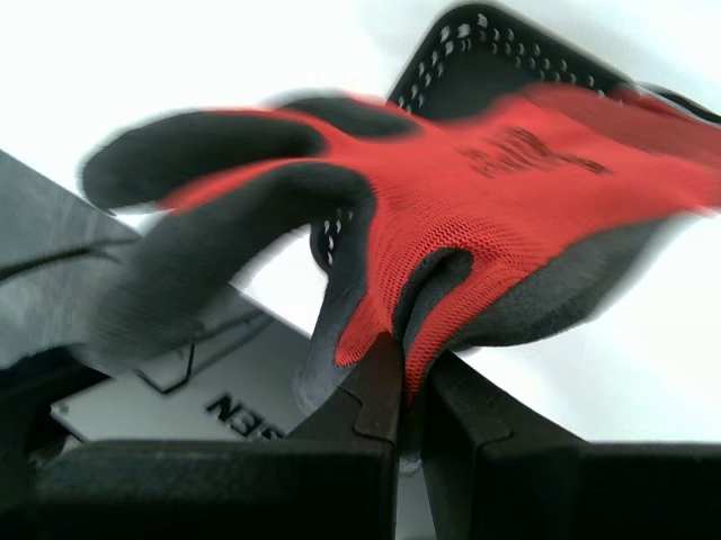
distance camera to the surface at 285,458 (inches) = 1.3
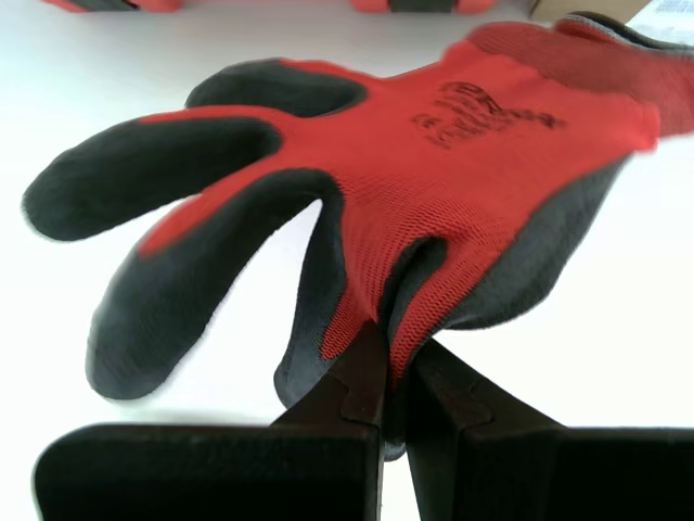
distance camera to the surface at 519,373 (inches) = 10.3
